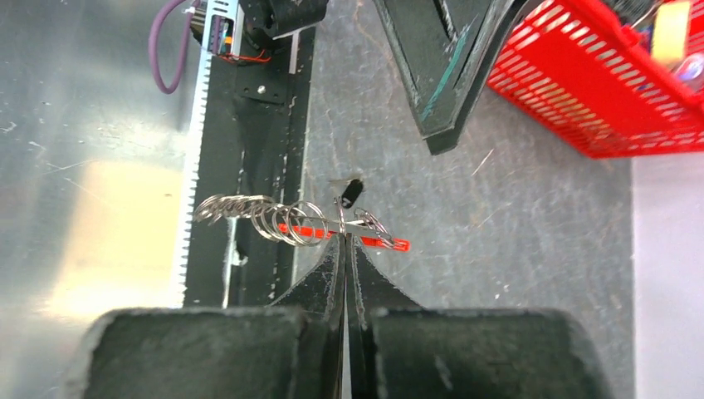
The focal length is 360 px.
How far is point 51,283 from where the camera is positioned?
0.398 meters

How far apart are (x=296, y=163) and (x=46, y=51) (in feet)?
1.049

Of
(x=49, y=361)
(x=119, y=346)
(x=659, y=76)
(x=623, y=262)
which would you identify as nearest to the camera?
(x=119, y=346)

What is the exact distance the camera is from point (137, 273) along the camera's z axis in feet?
1.404

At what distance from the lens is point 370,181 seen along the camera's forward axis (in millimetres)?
545

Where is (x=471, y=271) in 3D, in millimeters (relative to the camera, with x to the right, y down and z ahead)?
(200, 118, 592)

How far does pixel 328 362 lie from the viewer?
0.172 feet

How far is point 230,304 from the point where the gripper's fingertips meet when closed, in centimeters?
36.5

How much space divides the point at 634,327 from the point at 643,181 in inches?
11.79

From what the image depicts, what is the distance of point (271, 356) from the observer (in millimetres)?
32

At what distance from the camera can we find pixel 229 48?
493mm

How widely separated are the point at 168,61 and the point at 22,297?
0.320m

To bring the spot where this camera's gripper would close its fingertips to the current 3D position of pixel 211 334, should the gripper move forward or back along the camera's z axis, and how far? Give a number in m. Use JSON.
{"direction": "back", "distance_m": 0.117}

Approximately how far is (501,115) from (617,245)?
1.214 feet

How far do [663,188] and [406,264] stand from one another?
0.570 metres

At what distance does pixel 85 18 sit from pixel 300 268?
1.350ft

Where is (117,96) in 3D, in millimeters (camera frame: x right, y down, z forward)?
(-287, -127, 437)

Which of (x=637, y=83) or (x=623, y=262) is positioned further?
(x=623, y=262)

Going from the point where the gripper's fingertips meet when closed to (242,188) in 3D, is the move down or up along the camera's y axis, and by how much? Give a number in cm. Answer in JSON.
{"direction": "up", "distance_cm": 3.4}

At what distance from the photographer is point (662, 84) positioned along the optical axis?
1.456 feet

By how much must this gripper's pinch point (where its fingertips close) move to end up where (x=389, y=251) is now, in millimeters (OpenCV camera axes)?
(62, 60, 396)

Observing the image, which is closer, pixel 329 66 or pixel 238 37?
pixel 238 37

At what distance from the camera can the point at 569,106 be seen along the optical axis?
0.579 meters

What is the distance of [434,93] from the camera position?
0.141 metres

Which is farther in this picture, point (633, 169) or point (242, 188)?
point (633, 169)

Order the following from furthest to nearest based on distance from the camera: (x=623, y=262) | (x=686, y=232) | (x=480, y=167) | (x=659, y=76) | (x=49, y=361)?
(x=623, y=262)
(x=686, y=232)
(x=480, y=167)
(x=659, y=76)
(x=49, y=361)

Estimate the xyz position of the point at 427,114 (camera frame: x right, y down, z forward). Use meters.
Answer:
(0.031, -0.034, 0.142)
